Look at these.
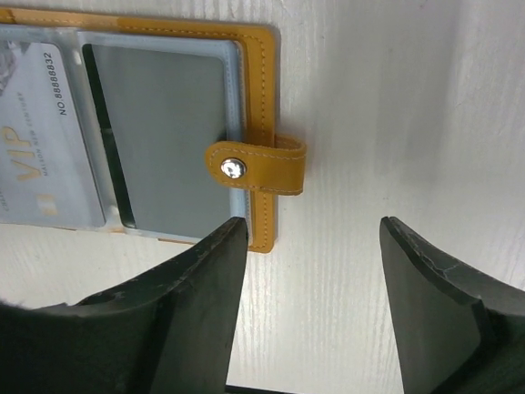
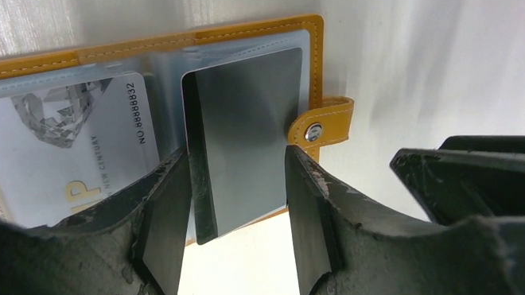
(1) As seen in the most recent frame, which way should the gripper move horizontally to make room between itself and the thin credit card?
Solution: right
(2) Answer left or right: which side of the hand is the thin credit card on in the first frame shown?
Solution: left
